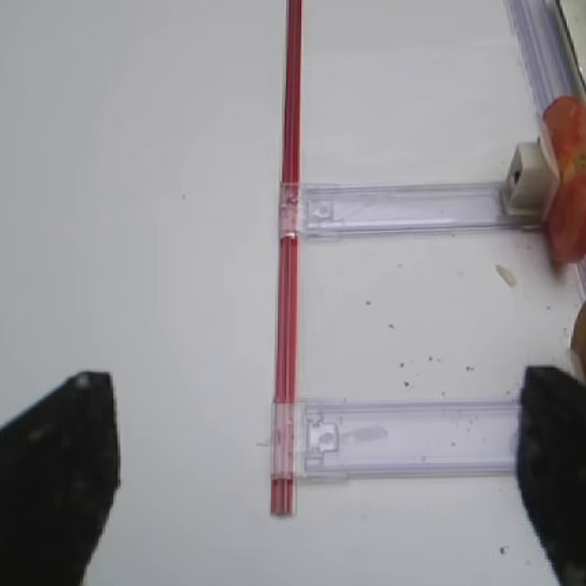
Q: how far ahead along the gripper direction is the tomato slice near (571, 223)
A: 22.4 cm from the fingertips.
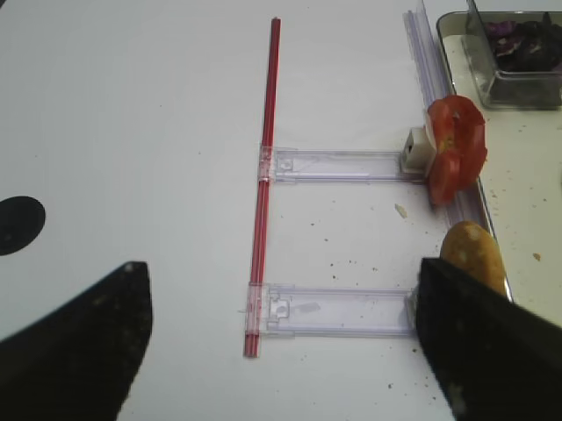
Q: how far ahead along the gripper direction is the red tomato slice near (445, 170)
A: 22.0 cm from the fingertips.
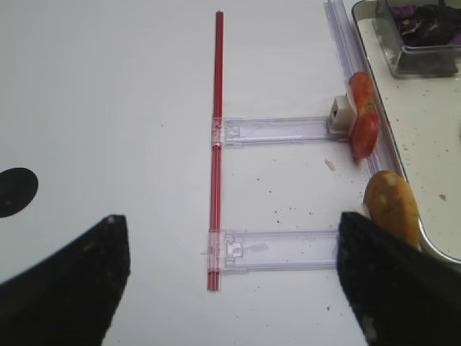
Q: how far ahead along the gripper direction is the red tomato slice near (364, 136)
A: 22.5 cm from the fingertips.
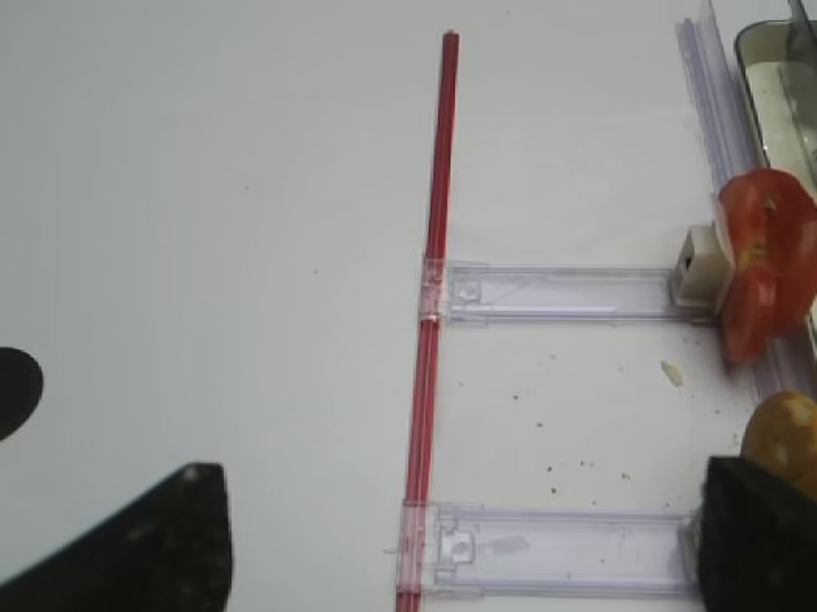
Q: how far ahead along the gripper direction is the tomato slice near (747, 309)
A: 22.2 cm from the fingertips.
